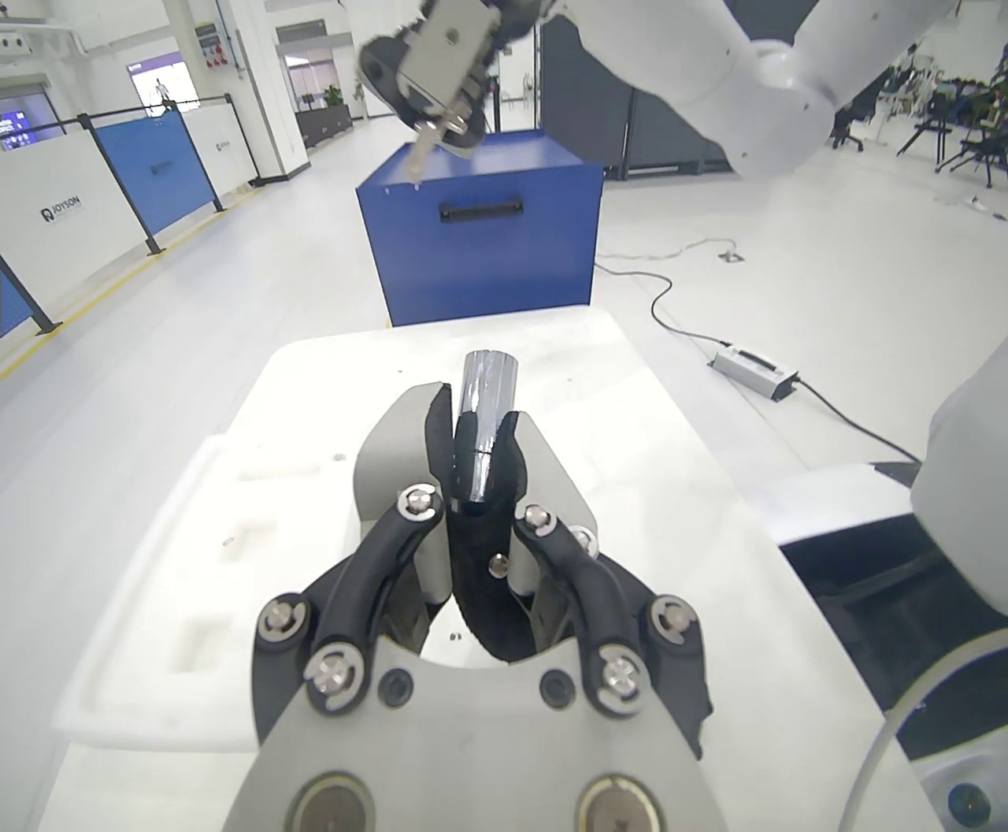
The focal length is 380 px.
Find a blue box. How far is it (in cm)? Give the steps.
Location: (480, 229)
Opposite edges: (368, 239), (599, 212)
Size in the image = sqrt((599 - 368)^2 + (239 - 212)^2) = 233 px
Real size: about 40.3 cm
Depth = focal length * real size / size in the image = 380 * 40.3 / 233 = 65.7 cm
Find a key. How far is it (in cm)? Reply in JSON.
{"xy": [417, 157], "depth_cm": 14.5}
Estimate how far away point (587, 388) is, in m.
0.516
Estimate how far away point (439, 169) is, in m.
0.667
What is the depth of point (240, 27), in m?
3.980
